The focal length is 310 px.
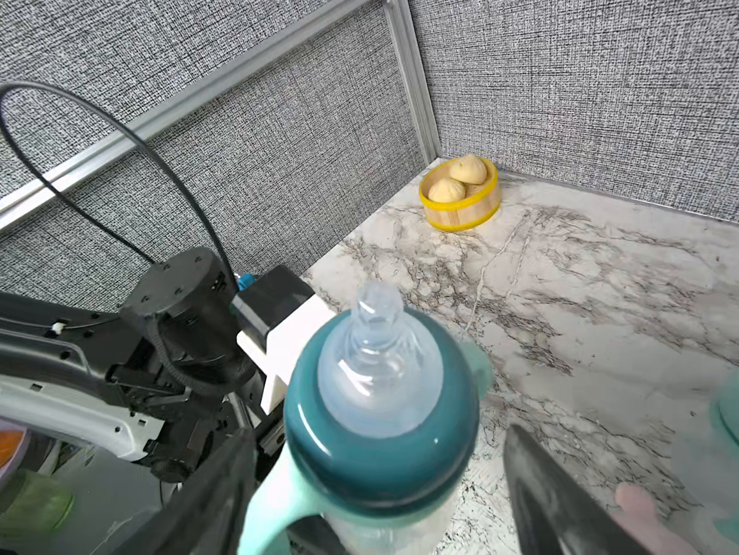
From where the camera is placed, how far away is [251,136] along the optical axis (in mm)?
654

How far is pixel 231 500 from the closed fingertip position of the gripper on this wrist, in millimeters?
42

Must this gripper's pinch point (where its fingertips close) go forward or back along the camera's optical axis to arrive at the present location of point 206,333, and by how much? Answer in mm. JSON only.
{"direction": "forward", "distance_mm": 130}

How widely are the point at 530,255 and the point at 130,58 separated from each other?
2.439 feet

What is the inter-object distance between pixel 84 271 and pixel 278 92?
0.49m

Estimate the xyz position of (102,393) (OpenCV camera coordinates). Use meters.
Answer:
(-0.233, 0.094, 0.282)

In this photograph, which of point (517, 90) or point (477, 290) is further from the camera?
point (517, 90)

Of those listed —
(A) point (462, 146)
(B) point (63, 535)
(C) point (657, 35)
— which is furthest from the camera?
(A) point (462, 146)

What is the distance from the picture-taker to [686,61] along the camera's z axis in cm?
38.9

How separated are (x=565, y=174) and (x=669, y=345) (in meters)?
0.37

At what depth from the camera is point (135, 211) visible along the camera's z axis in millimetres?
598

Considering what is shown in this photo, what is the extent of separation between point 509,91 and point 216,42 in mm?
571

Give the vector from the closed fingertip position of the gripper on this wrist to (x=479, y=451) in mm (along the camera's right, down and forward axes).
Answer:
(133, 151, 287)

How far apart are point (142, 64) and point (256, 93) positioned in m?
0.19

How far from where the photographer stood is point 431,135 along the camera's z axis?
864 mm

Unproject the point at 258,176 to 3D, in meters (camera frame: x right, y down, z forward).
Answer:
(-0.244, -0.208, 0.689)

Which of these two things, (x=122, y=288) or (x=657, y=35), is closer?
(x=657, y=35)

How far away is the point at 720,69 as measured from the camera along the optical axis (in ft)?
1.21

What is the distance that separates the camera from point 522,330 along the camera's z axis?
1.502 ft

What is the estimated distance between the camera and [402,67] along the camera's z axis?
0.77 metres

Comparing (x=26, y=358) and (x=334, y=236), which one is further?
(x=334, y=236)

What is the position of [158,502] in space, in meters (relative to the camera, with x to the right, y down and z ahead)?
(-0.337, 0.335, 0.518)

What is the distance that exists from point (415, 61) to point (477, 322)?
0.62m

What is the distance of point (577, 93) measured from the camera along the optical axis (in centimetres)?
51.6

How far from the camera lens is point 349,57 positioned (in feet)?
2.29

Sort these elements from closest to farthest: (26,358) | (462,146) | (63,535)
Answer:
(26,358) → (63,535) → (462,146)

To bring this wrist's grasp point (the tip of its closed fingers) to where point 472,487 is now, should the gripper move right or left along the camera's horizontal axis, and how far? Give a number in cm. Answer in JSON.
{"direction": "right", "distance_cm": 11.7}
